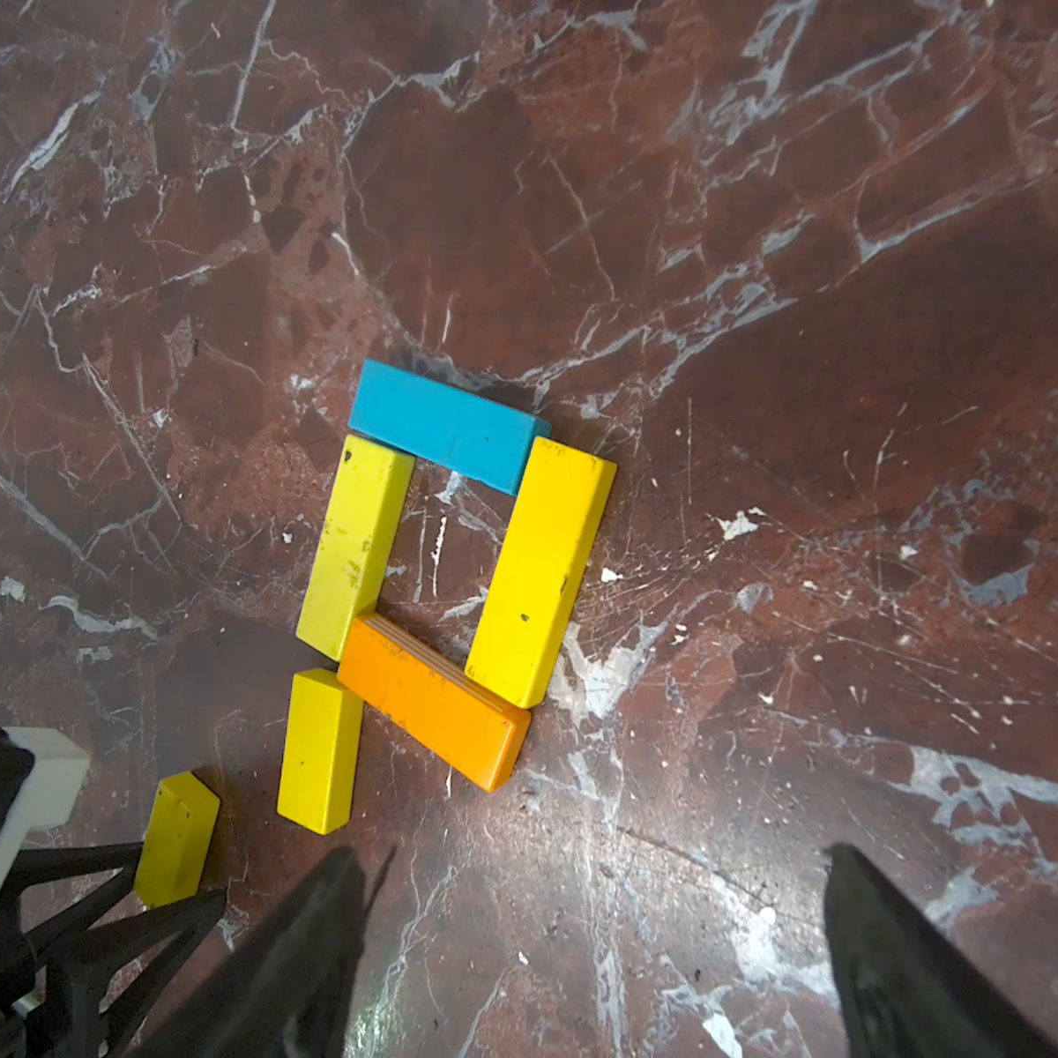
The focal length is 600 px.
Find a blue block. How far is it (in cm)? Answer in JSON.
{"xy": [423, 416], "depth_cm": 24.3}
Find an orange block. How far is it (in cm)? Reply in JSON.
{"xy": [393, 670], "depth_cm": 24.6}
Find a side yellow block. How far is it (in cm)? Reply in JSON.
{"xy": [323, 733], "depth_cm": 26.1}
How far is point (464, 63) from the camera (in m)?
0.26
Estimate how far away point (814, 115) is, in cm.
19.8
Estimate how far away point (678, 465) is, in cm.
21.4
